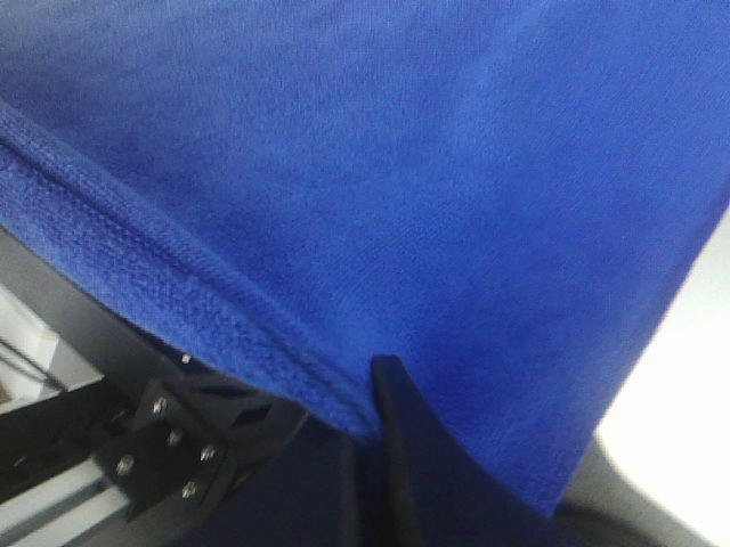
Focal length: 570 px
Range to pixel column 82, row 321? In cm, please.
It's about 47.6 cm away.

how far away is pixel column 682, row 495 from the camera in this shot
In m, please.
About 0.289 m.

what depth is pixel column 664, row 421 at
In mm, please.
It's about 289 mm away.

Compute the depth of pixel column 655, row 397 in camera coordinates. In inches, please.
That's 11.4 in.

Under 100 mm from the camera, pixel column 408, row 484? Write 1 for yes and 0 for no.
1

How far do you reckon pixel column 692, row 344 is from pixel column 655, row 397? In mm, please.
Somewhere around 33 mm.

